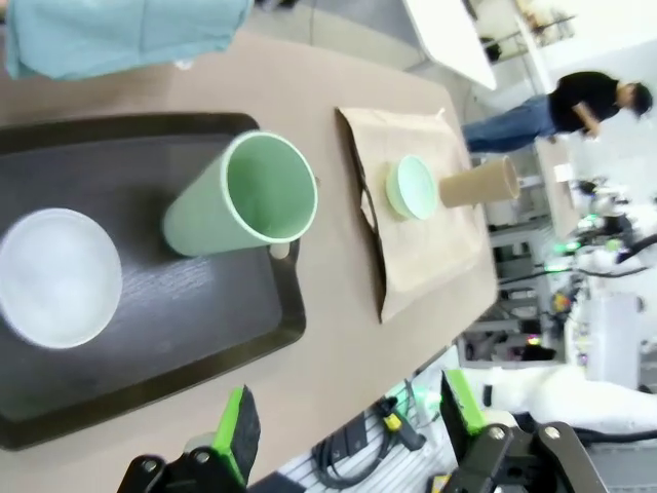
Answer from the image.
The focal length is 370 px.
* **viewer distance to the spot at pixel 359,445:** 71 cm
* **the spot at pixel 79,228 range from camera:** 29 cm
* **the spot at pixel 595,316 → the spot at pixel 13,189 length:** 260 cm
